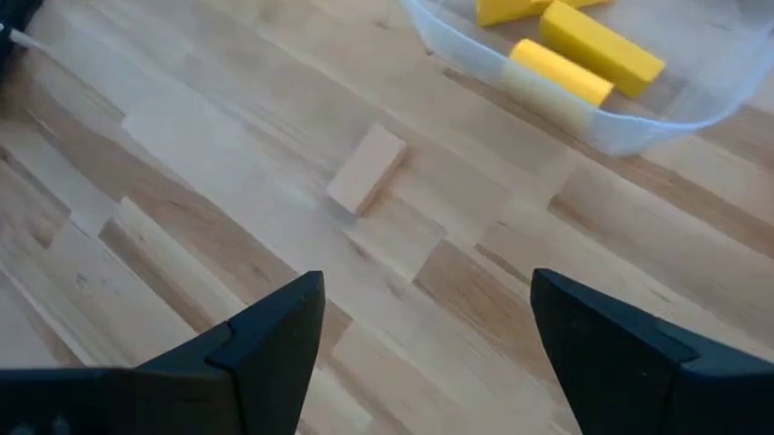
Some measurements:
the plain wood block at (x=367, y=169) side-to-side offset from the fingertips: 0.029 m to the left
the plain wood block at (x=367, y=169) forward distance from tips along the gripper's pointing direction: 0.173 m
